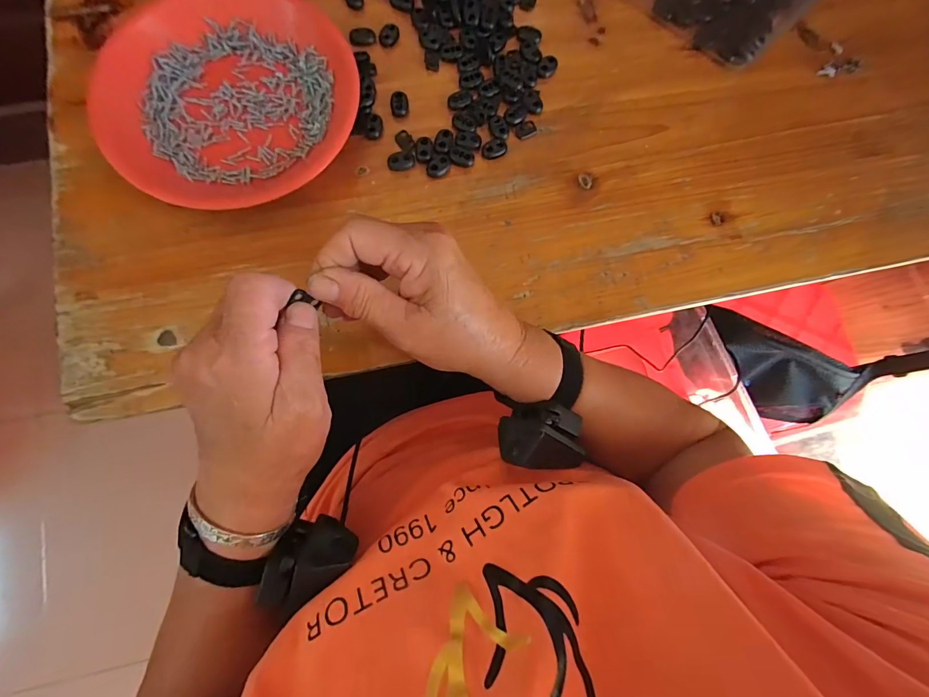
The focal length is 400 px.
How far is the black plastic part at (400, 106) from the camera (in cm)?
34.0
